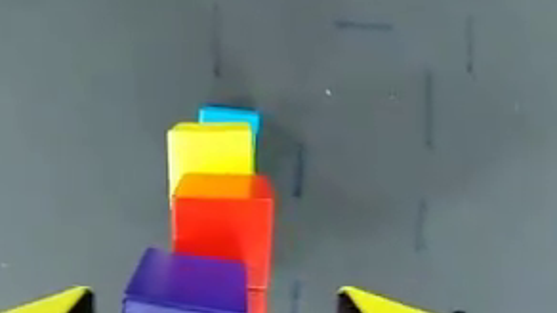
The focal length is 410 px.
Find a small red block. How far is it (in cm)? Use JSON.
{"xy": [220, 210], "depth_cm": 11.6}
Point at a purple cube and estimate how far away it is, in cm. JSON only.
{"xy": [185, 302], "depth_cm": 9.1}
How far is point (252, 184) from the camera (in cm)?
13.0
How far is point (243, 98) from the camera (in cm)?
22.8
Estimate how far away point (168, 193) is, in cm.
23.7
